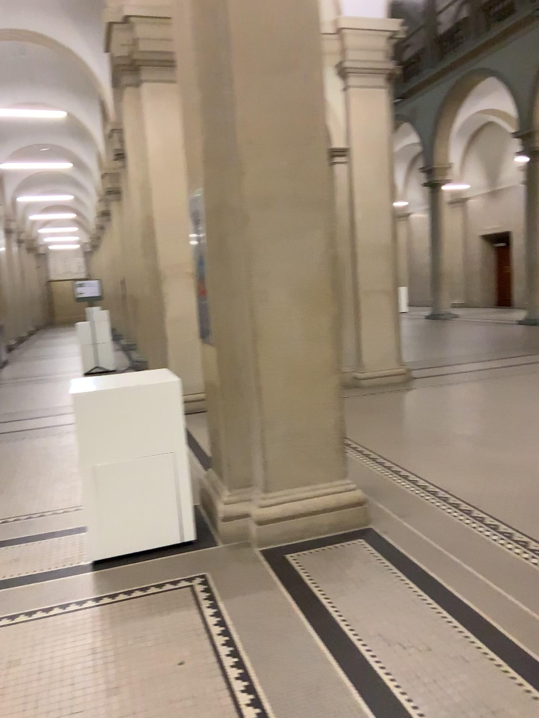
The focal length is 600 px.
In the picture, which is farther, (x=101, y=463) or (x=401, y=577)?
(x=101, y=463)

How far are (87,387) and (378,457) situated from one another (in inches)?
98.4

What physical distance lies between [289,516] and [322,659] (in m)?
1.19

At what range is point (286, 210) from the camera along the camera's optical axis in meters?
3.39

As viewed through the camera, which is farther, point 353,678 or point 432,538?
point 432,538

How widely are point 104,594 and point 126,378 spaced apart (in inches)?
46.3

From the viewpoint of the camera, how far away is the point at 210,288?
3.55 meters

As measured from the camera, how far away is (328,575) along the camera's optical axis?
3.06m

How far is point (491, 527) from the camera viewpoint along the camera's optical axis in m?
3.45

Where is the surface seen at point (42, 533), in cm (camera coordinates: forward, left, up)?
(383, 147, -113)

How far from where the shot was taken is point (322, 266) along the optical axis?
348cm

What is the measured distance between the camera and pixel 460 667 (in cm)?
228

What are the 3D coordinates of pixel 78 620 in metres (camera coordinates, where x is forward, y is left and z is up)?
(2.80, 0.90, -1.23)

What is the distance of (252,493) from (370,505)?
85 centimetres

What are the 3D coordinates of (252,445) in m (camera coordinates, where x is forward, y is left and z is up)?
(3.57, 0.11, -0.53)

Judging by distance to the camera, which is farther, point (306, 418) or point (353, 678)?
point (306, 418)

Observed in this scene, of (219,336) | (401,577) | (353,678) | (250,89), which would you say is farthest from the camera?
(219,336)

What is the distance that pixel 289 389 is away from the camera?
3514 millimetres

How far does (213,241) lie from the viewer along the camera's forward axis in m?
3.45

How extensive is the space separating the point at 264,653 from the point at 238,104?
8.98 ft

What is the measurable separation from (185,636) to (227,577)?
526mm

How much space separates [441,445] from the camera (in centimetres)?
495

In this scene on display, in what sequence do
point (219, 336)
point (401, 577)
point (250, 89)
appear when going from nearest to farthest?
point (401, 577) < point (250, 89) < point (219, 336)
